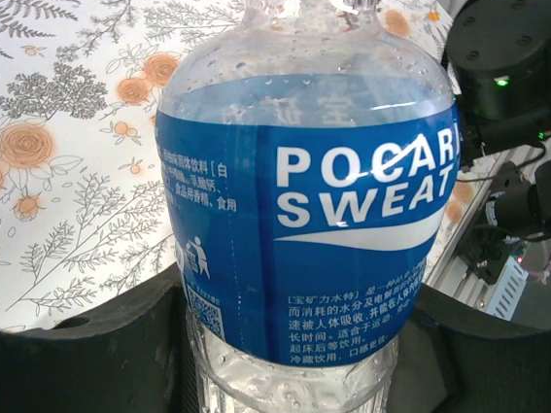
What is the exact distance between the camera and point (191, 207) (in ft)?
0.231

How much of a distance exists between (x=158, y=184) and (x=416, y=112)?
0.323 metres

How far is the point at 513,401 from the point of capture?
51mm

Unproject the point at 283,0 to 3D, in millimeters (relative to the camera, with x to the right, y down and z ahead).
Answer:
(1, -39, 71)

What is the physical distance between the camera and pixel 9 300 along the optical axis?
0.291 meters

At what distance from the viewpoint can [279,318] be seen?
0.240 feet

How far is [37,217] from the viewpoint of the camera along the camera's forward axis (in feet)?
1.029

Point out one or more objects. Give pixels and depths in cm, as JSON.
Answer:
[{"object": "blue-labelled bottle", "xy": [308, 223], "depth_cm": 6.3}]

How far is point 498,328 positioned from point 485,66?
20.2cm

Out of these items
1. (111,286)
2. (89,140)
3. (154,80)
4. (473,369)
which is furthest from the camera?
(154,80)

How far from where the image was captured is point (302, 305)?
7.1 cm

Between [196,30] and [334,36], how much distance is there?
399 mm

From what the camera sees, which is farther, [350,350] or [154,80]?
[154,80]

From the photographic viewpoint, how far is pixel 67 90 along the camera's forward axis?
1.146ft

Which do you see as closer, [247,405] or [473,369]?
[473,369]

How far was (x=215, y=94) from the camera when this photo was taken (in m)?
0.067

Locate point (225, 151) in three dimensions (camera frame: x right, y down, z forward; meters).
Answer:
(-0.008, -0.009, 0.062)

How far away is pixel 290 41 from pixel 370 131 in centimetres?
2.5
